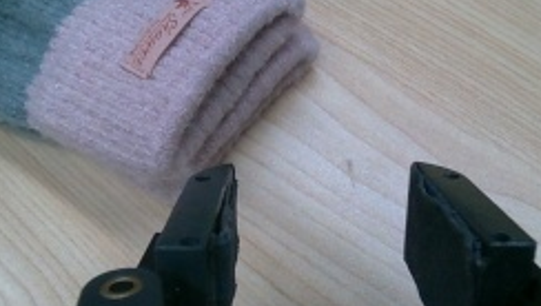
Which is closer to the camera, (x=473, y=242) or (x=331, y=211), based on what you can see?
(x=473, y=242)

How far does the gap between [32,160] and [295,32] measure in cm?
9.8

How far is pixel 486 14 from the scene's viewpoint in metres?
0.191

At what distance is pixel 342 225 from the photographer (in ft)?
0.506

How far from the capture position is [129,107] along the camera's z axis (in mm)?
131

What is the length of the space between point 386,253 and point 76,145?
0.098 m

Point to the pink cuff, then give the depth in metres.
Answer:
[149, 58], 0.134 metres

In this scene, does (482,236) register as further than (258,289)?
No

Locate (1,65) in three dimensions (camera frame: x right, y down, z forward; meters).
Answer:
(-0.085, -0.027, 0.154)

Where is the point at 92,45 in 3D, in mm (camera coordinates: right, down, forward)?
(-51, -31, 141)

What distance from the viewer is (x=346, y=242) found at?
15.2 cm

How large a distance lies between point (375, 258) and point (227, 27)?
0.271 feet

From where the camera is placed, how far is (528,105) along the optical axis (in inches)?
6.82

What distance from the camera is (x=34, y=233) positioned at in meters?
0.153

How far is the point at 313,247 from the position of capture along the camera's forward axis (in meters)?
0.151

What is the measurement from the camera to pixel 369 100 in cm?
17.4

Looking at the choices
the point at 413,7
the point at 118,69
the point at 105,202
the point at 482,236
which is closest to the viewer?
the point at 482,236

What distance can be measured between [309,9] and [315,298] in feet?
0.364
